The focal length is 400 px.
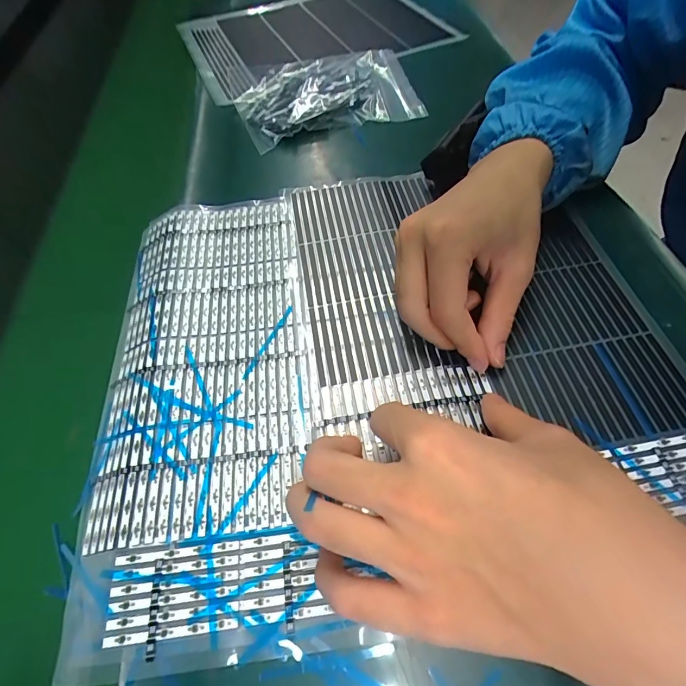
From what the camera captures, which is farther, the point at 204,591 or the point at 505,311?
the point at 505,311

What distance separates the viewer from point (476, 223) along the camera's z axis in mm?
218

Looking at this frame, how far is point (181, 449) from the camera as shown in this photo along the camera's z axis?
229mm

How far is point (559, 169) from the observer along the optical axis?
0.274m

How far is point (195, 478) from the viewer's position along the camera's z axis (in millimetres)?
221

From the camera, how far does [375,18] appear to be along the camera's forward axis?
2.252 ft

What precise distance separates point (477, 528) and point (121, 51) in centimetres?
57.9

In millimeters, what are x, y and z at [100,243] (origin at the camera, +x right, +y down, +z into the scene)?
(-634, -259, 1043)

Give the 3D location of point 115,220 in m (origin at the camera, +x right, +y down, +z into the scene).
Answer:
(-0.541, -0.292, 0.949)

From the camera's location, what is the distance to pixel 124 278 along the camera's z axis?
1.184 meters

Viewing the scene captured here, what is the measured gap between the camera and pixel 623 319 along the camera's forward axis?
0.861 feet

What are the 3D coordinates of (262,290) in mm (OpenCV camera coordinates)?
(-58, -38, 290)

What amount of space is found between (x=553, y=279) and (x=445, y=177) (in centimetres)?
11.5

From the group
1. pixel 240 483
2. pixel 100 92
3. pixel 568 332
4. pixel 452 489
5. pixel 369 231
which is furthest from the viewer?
pixel 100 92

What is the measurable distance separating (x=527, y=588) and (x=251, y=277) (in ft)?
0.816

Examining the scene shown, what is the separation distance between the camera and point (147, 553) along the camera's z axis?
201 mm

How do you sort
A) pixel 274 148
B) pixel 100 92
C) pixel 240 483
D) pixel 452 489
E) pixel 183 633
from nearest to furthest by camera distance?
pixel 452 489, pixel 183 633, pixel 240 483, pixel 274 148, pixel 100 92

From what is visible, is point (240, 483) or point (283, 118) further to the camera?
point (283, 118)

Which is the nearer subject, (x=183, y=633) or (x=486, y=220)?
(x=183, y=633)

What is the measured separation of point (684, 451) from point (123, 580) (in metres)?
0.297

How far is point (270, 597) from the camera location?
0.190 m

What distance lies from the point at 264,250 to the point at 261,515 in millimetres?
193

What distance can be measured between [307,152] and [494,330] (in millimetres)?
266
